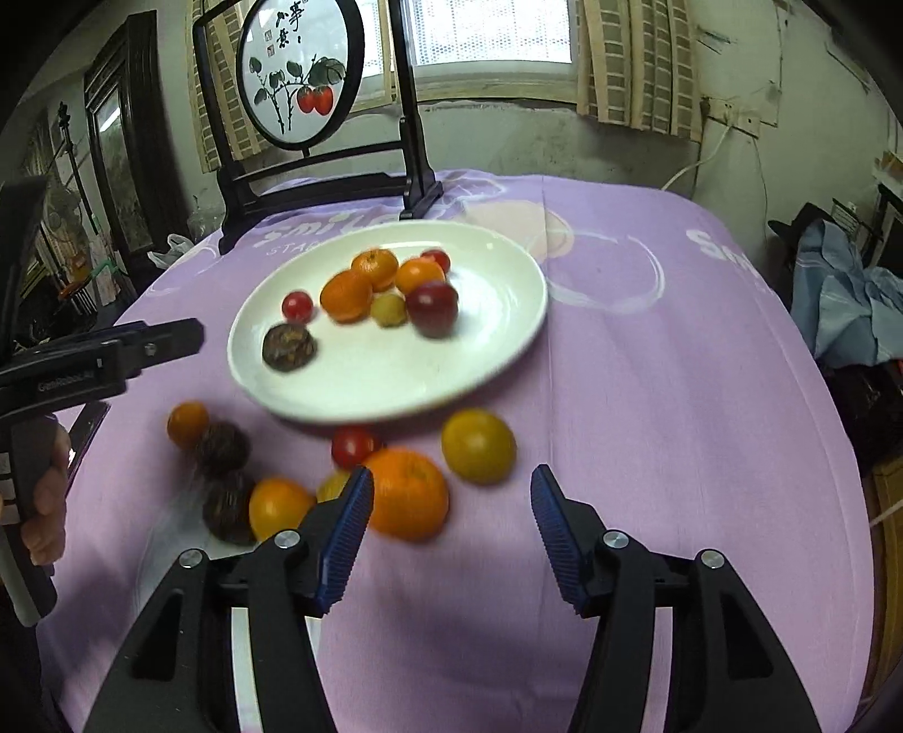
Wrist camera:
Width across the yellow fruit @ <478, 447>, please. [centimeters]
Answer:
Somewhere near 3.6 centimeters.
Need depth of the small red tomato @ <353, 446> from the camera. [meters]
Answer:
The camera is 0.177 meters from the small red tomato @ <353, 446>.
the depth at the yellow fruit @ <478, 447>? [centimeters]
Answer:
Depth: 16.5 centimeters.
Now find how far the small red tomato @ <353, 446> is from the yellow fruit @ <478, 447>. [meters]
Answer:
Just about 0.066 meters.
